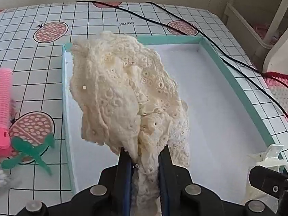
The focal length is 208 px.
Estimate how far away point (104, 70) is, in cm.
10.8
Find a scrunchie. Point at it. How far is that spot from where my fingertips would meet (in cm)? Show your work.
Where the fingertips would meet: at (141, 151), depth ≈ 13.1 cm
Scrunchie: at (129, 98), depth ≈ 10.7 cm
Forward = object depth - fingertip depth = 10.7 - 13.1 = -2.4 cm
Right of the fingertips ≈ -0.6 cm
Down from the fingertips ≈ -3.4 cm
Distance = sqrt(forward^2 + right^2 + down^2) = sqrt((-2.4)^2 + (-0.6)^2 + (-3.4)^2) = 4.2 cm
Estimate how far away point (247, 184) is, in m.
0.170
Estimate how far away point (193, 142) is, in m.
0.233
